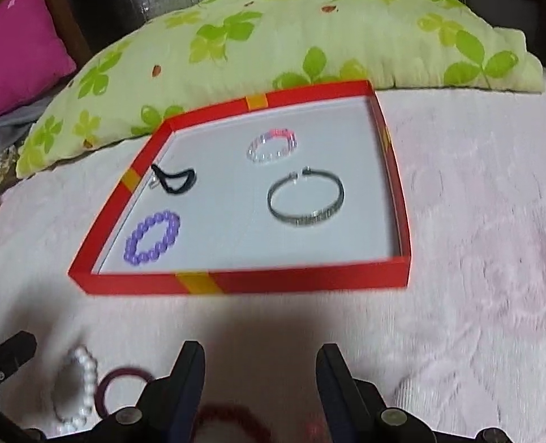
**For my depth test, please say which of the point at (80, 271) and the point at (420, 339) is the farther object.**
The point at (80, 271) lies farther out.

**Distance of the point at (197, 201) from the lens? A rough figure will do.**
It's about 32 centimeters away.

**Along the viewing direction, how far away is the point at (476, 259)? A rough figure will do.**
The camera is 21 centimeters from the point at (476, 259).

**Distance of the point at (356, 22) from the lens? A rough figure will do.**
Roughly 38 centimeters.

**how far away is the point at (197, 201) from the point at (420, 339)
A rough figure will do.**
About 23 centimeters, straight-line.

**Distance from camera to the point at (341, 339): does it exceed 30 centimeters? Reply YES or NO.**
NO.

